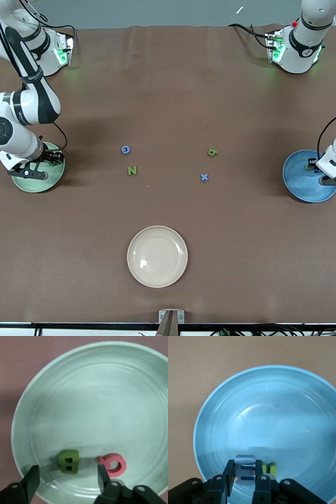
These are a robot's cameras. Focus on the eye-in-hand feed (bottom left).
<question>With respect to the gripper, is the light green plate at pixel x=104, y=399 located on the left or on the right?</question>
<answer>Confirmed: right.</answer>
